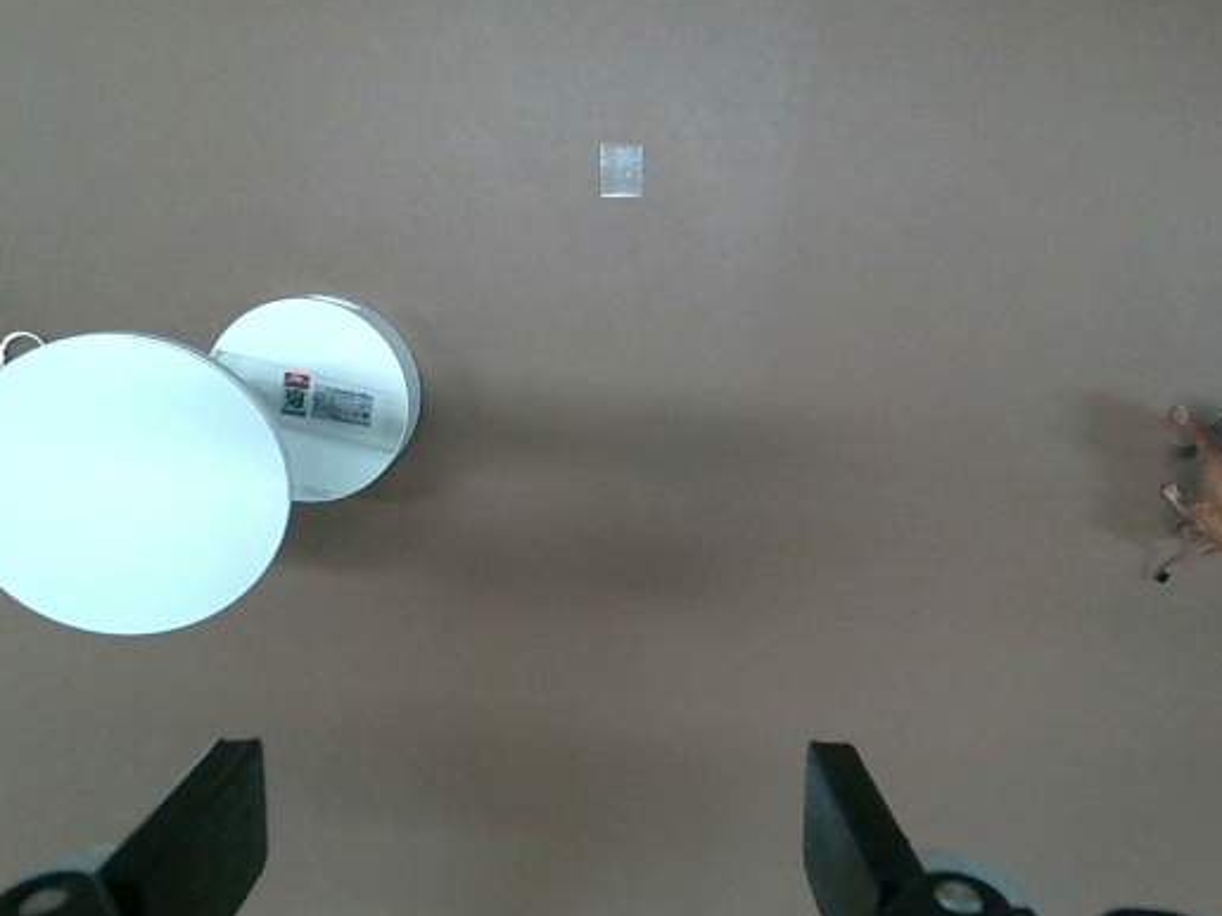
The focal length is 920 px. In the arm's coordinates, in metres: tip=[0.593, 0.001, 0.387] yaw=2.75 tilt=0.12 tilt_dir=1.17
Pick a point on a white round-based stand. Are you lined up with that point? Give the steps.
White round-based stand: at (328, 364)
Where the gripper would land: (579, 381)
Offset right in the picture ≈ -0.139 m
Offset up in the picture ≈ 0.018 m
Picture right, in the arm's axes = (cos(yaw), sin(yaw)) = (cos(2.75), sin(2.75)) = (-0.924, 0.382)
Picture up, in the arm's axes = (-sin(yaw), cos(yaw)) = (-0.382, -0.924)
Move = offset right × picture right + offset up × picture up = -0.139 × (-0.924, 0.382) + 0.018 × (-0.382, -0.924) = (0.122, -0.070) m
New position = tip + move = (0.593, 0.001) + (0.122, -0.070) = (0.715, -0.069) m
Distance to move = √(0.122² + (-0.070)²) = 0.141 m
Lined up (within 0.02 m)? 0.141 ≥ 0.02, so no
